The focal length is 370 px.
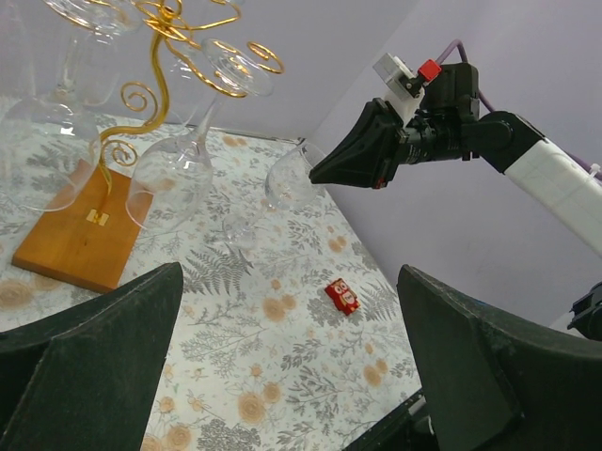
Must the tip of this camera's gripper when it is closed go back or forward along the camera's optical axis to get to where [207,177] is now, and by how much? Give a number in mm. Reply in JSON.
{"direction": "forward", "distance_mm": 244}

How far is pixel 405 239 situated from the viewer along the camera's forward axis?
910mm

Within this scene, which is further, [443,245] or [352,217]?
[352,217]

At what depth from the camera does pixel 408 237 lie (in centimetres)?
90.5

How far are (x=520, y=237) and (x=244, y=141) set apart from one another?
0.657 metres

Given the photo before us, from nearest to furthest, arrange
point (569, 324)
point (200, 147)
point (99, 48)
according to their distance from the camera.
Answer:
point (200, 147)
point (569, 324)
point (99, 48)

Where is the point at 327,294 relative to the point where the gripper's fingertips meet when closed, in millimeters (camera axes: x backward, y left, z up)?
(-590, -70, -113)

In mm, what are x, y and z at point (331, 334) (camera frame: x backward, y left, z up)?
(-674, -69, -194)

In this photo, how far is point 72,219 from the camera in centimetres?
50.2

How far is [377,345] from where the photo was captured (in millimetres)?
728

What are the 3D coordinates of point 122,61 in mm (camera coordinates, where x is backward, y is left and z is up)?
(-666, 312, 306)

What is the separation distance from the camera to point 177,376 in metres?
0.469

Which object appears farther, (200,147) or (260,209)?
(260,209)

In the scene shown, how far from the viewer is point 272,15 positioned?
0.737m

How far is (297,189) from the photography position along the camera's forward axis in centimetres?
51.4

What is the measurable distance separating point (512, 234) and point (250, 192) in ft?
1.808

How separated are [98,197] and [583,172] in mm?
632

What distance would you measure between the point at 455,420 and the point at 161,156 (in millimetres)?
344

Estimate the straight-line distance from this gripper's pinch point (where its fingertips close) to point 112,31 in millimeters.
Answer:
232

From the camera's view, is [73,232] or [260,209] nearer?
[73,232]

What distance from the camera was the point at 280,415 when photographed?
51.7 cm

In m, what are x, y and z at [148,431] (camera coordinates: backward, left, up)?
(-0.412, 0.164, -0.229)

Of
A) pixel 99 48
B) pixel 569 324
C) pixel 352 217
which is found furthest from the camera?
pixel 352 217

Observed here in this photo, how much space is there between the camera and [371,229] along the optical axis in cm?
97.5

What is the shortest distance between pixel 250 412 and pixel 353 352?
0.810ft

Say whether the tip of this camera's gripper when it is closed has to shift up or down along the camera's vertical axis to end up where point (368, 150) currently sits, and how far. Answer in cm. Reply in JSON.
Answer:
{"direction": "up", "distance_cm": 11.4}

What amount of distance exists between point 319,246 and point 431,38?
1.823 ft
